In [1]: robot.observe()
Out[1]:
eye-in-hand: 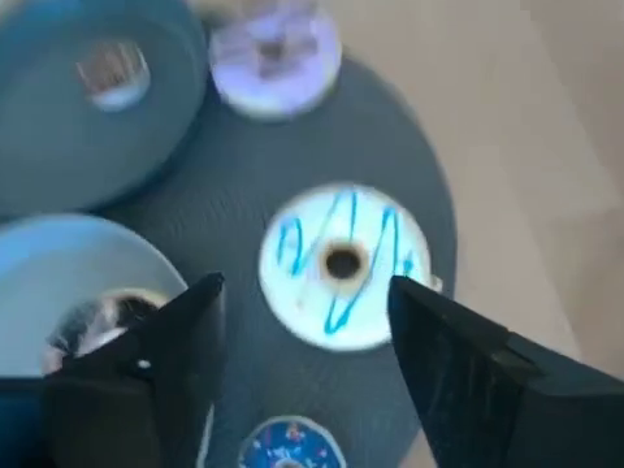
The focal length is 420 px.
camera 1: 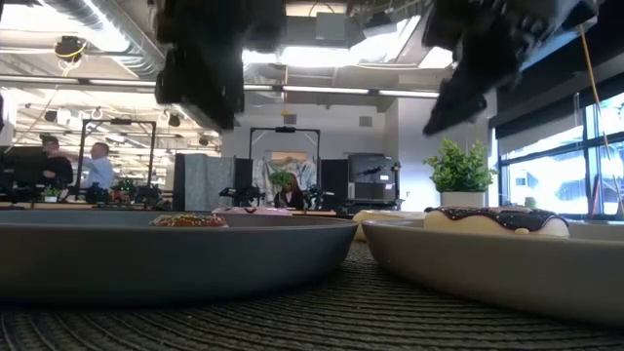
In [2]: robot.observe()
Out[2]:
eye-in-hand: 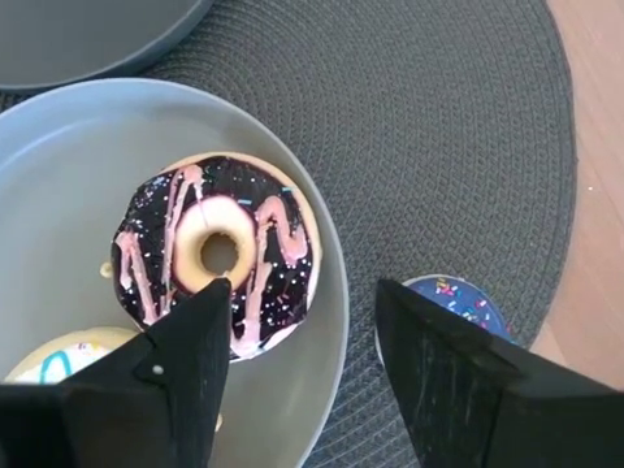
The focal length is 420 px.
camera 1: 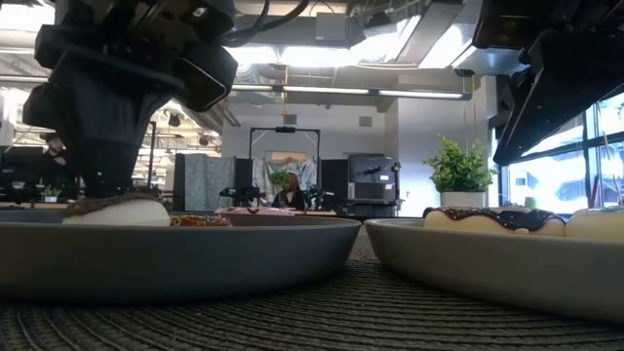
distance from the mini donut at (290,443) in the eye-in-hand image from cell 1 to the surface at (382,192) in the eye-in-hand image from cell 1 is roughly 14 cm
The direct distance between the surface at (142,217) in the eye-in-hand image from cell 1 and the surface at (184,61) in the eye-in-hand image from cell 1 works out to 11 cm.
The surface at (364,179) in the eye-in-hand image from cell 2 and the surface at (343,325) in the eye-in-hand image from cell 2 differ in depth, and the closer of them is the surface at (343,325) in the eye-in-hand image from cell 2.
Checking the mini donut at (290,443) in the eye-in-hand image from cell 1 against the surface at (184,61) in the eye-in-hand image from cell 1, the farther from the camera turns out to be the surface at (184,61) in the eye-in-hand image from cell 1.
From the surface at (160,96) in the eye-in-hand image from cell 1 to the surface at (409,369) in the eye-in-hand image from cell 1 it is 25 cm.
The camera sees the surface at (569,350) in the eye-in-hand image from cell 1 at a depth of 21 cm.
